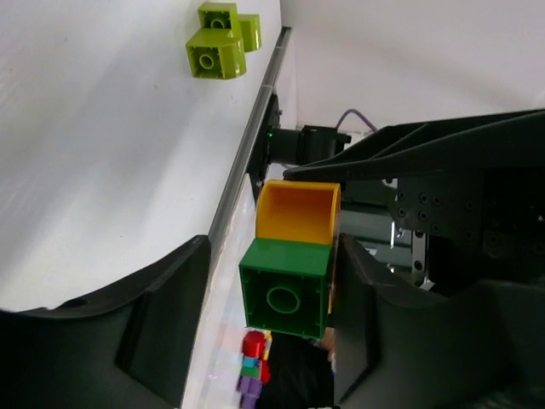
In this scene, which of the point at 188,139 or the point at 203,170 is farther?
the point at 203,170

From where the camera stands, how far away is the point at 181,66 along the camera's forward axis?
0.29 metres

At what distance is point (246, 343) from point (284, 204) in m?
0.61

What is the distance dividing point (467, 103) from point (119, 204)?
31.63 inches

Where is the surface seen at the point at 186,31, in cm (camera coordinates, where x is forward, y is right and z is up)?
(29.1, -7.5, 15.4)

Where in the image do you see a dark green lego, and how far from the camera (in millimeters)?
[284,290], 129 millimeters

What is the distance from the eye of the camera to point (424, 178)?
0.18 metres

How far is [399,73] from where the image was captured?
73.6cm

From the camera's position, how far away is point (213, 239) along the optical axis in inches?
16.93

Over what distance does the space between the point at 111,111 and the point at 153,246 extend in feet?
0.39

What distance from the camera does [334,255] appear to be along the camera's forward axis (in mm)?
137

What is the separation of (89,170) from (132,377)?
0.16 m

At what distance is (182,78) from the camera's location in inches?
11.63

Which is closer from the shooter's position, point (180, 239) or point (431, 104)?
point (180, 239)

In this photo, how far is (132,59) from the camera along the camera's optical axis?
225 millimetres

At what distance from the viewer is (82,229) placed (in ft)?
0.66

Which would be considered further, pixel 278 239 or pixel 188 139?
pixel 188 139

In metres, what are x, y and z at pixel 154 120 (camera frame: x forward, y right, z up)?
(0.261, -0.092, 0.068)
